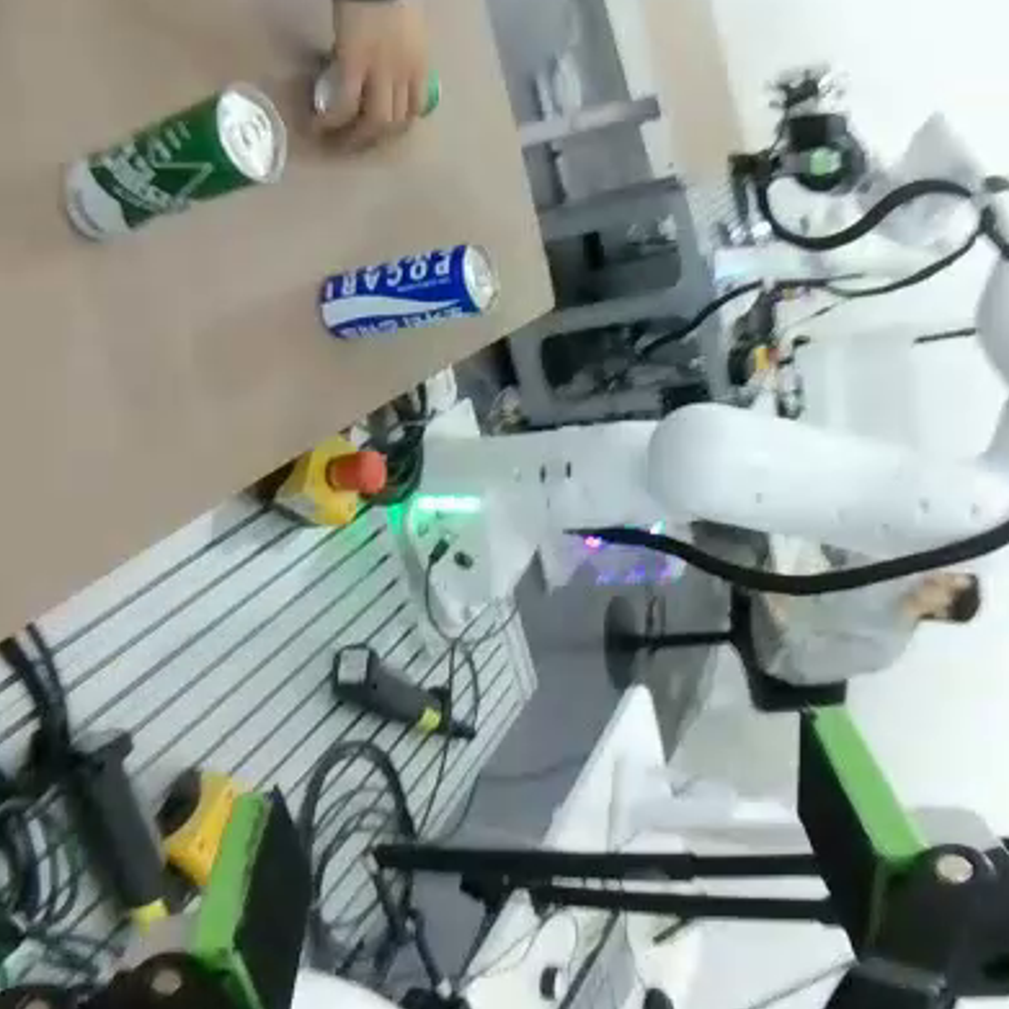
the blue can major axis length (centimeters) = 13.8
the blue can width (centimeters) = 5.0
